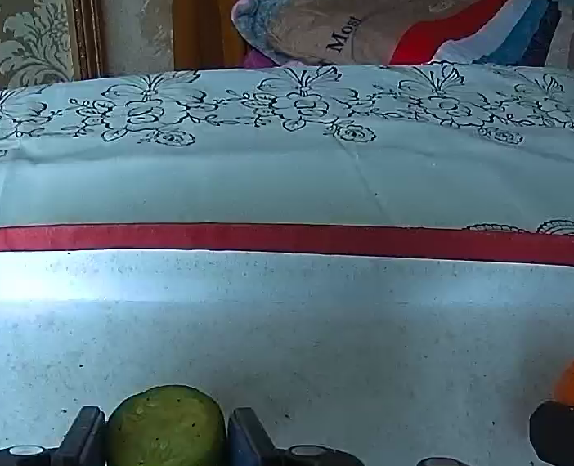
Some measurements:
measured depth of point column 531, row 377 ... 8.9 in
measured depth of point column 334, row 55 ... 37.4 in
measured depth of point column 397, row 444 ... 7.7 in
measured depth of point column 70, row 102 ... 17.2 in
